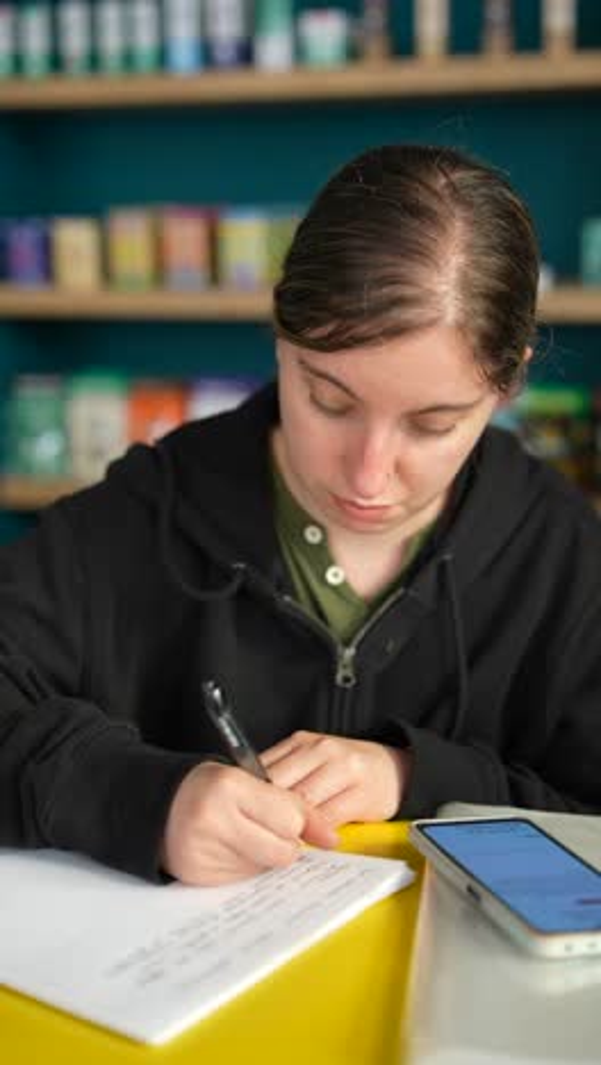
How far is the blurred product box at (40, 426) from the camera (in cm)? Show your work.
Edge pixels: (38, 374), (38, 477)
Real size ≈ 24.2 cm
Size in the image = 477 − 374 = 103 px
Focal length ≈ 1360 px
Distance from the camera = focal length × real size / size in the image = 1360 × 24.2 / 103 = 319.5 cm
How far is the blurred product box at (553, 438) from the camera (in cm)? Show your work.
Edge pixels: (586, 390), (586, 491)
Real size ≈ 21.2 cm
Size in the image = 491 − 390 = 101 px
Distance from the camera = focal length × real size / size in the image = 1360 × 21.2 / 101 = 285.5 cm
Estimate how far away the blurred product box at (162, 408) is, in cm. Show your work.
Edge pixels: (151, 381), (151, 443)
Real size ≈ 14.2 cm
Size in the image = 443 − 381 = 62 px
Distance from the camera = focal length × real size / size in the image = 1360 × 14.2 / 62 = 311.5 cm
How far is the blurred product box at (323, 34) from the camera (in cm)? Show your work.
Edge pixels: (323, 8), (323, 68)
Real size ≈ 12.4 cm
Size in the image = 68 − 8 = 60 px
Distance from the camera = focal length × real size / size in the image = 1360 × 12.4 / 60 = 281.1 cm
